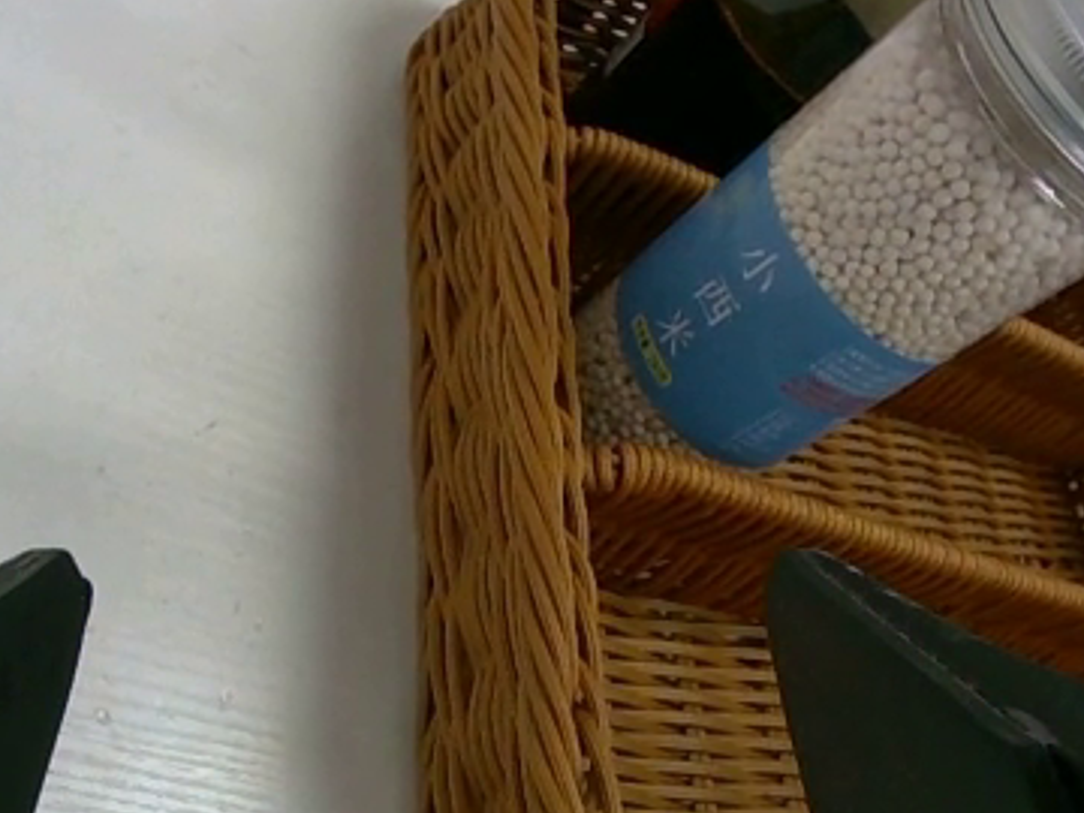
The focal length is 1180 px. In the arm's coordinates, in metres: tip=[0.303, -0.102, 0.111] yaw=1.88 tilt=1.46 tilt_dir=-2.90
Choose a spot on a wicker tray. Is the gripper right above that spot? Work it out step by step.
Wicker tray: at (492, 462)
Spot straight below the gripper: (162, 773)
Error right in the image ≈ 0.044 m
Error up in the image ≈ 0.057 m
Image right, in the arm's axes = (cos(yaw), sin(yaw)) = (cos(1.88), sin(1.88)) = (-0.304, 0.953)
Image up, in the arm's axes = (-sin(yaw), cos(yaw)) = (-0.953, -0.304)
Move = error right × image right + error up × image up = 0.044 × (-0.304, 0.953) + 0.057 × (-0.953, -0.304) = (-0.068, 0.025) m
New position = tip + move = (0.303, -0.102) + (-0.068, 0.025) = (0.235, -0.077) m
Length of the move = √((-0.068)² + 0.025²) = 0.072 m
Lined up (within 0.02 m)? 0.072 ≥ 0.02, so no
